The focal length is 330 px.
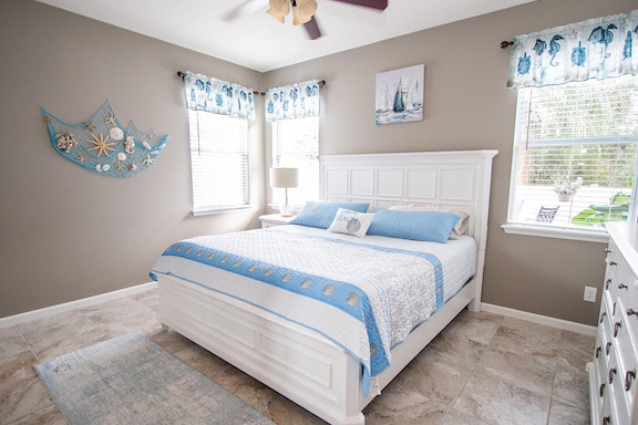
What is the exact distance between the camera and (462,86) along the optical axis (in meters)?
3.00

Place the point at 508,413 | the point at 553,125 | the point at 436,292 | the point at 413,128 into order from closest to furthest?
1. the point at 508,413
2. the point at 436,292
3. the point at 553,125
4. the point at 413,128

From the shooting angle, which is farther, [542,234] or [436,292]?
[542,234]

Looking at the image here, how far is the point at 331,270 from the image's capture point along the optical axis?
71.7 inches

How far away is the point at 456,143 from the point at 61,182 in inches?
143

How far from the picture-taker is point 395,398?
1.83 metres

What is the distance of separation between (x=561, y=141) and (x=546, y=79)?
0.51m

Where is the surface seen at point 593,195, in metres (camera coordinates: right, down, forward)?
(2.14, -0.13, 2.48)

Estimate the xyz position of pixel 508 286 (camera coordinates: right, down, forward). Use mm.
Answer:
(1721, 667, 2879)

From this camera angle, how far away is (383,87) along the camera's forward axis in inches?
136

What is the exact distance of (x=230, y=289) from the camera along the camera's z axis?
2014 mm

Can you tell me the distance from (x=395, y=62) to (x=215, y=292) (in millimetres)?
2841

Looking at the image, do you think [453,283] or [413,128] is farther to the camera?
[413,128]

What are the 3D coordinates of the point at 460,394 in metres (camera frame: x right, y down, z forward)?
(0.83, 1.07, 1.86)

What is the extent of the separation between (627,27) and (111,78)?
4.25 m

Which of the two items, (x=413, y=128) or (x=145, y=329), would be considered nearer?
(x=145, y=329)

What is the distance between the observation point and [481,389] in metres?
1.90

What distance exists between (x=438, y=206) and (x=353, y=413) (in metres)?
2.16

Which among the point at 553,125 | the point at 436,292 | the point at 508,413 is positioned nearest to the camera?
the point at 508,413

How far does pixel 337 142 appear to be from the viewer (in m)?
3.94

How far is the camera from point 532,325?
106 inches

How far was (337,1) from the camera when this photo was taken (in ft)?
6.49

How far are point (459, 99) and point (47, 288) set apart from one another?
412 centimetres
